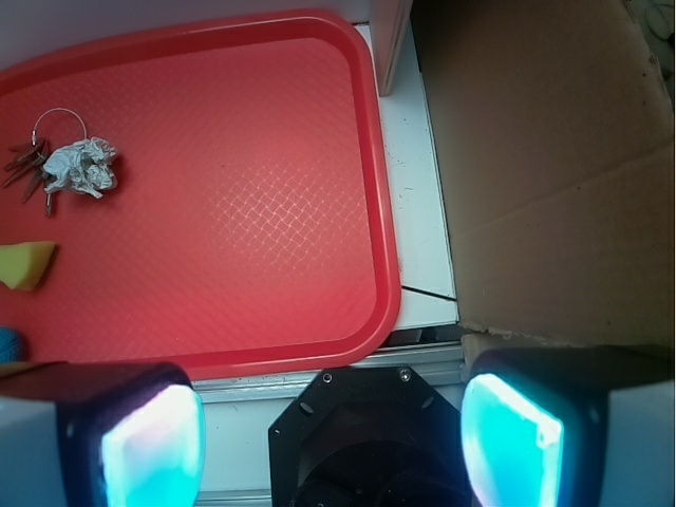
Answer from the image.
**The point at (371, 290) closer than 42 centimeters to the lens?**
Yes

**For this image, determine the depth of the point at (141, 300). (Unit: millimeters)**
286 millimeters

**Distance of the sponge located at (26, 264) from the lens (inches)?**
10.4 inches

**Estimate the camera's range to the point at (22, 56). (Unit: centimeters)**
29.2 centimeters

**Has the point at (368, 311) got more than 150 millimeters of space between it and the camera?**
Yes

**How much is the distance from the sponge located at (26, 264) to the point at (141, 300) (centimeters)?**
9.5 centimeters

